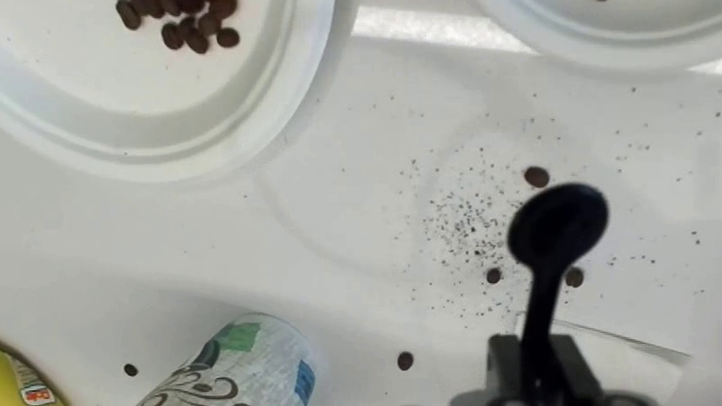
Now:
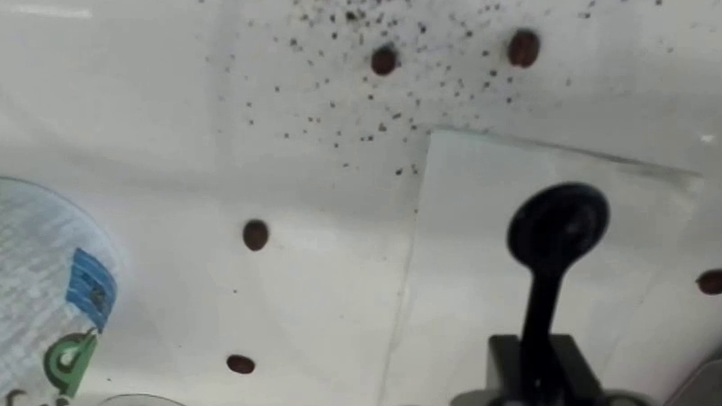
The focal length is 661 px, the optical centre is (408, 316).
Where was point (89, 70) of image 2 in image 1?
[328, 265]
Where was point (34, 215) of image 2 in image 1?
[281, 339]
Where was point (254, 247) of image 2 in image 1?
[403, 368]
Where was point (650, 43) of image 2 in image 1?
[649, 281]
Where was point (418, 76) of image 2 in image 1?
[512, 285]
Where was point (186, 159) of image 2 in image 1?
[372, 315]
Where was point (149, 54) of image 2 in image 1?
[363, 260]
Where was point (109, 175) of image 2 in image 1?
[325, 318]
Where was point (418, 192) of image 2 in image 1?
hidden
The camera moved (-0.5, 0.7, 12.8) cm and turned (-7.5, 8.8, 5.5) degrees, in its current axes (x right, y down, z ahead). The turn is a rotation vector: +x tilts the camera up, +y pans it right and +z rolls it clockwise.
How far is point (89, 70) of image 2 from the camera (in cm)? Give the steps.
Match in image 1: (328, 265)
Lens distortion: small
Without the rotation = (328, 265) rotated by (7.5, -8.8, -5.5) degrees = (211, 187)
Parallax in x = 211 − 89 = 122 px
Pixels from centre = 211 − 408 = -197 px
Depth = (focal length × move right − pixels from centre × move ahead) / parallax = (661 × (-0.5) − (-197) × 12.8) / 122 = (-330.5 − (-2521.6)) / 122 = 2191.1 / 122 = 18.0 cm
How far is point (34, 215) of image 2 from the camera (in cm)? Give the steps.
Match in image 1: (281, 339)
Lens distortion: small
Without the rotation = (281, 339) rotated by (7.5, -8.8, -5.5) degrees = (170, 269)
Parallax in x = 170 − 34 = 136 px
Pixels from centre = 170 − 408 = -238 px
Depth = (focal length × move right − pixels from centre × move ahead) / parallax = (661 × (-0.5) − (-238) × 12.8) / 136 = (-330.5 − (-3046.4)) / 136 = 2715.9 / 136 = 20.0 cm
